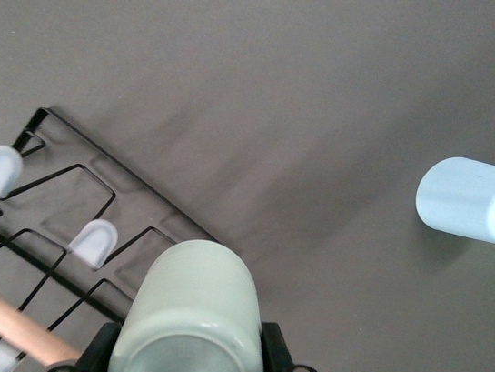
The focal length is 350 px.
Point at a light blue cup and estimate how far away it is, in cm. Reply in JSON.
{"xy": [459, 198], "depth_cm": 30.5}
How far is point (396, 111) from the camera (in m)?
0.33
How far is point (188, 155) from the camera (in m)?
0.33
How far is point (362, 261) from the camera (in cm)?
36.8
